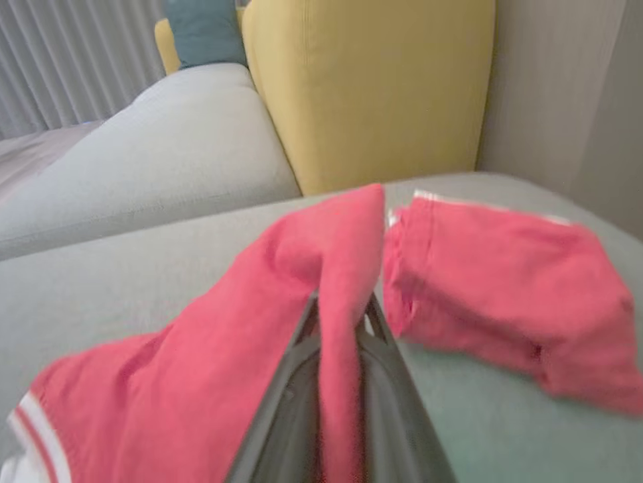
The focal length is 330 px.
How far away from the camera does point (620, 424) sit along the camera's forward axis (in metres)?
0.15

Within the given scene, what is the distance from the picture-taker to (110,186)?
59.7cm

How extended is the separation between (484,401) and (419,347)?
1.86 inches

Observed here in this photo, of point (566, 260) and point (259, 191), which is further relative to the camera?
point (259, 191)

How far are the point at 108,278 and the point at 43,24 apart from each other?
12.357 ft

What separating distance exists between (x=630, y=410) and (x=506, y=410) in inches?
2.49

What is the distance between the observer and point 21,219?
1.833ft

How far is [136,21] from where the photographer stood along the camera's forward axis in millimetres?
2982

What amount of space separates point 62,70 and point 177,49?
1482 mm

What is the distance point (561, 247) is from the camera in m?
0.24

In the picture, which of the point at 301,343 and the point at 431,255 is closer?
the point at 301,343

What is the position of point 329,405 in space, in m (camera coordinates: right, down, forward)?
(0.002, 0.034, 0.067)

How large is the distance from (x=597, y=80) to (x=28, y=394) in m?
0.58

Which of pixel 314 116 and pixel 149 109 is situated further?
pixel 149 109

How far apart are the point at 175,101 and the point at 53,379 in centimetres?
119.2

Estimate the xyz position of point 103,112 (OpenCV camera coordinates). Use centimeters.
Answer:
(-203.6, -120.2, 324.6)

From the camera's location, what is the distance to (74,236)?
546 millimetres

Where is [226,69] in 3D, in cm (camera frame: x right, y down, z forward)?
(-57.3, -103.3, 210.0)

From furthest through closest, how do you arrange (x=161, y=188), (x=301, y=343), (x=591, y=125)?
(x=161, y=188) > (x=591, y=125) > (x=301, y=343)

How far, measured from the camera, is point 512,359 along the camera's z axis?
0.18m

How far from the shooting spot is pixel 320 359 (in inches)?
2.91

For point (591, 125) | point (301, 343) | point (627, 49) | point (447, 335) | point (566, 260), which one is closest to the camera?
point (301, 343)

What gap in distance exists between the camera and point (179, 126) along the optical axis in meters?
0.86
